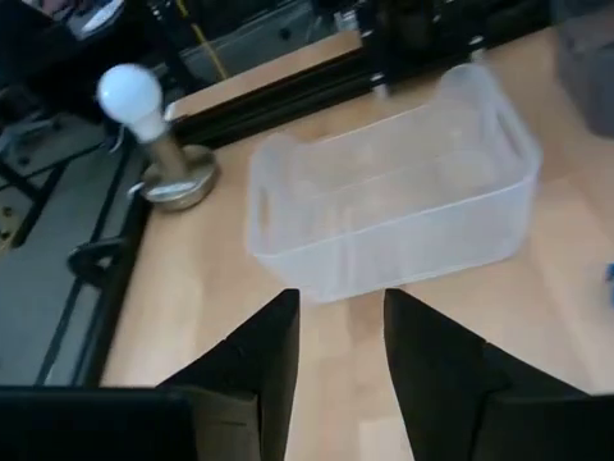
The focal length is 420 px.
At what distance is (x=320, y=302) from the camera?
338 mm

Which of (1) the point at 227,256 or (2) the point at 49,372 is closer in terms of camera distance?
(1) the point at 227,256

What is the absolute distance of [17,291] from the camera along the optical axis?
2101 millimetres

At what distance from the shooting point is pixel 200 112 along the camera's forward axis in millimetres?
583

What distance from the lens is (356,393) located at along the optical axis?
28.2 centimetres

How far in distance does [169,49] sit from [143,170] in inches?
62.88

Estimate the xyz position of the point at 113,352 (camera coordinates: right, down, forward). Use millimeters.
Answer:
(-187, 118, 392)

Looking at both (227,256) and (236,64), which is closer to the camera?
(227,256)

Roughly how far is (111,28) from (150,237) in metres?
1.40

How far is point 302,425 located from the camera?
0.28 meters

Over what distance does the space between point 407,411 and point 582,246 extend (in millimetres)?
259

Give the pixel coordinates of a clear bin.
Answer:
(402, 192)

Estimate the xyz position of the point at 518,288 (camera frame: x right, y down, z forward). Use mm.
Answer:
(144, 40, 283)

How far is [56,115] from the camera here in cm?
341.9

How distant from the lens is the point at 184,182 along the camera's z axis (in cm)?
48.3

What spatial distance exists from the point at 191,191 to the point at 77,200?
2343mm

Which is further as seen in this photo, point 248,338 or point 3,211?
point 3,211

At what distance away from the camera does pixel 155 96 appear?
0.43m
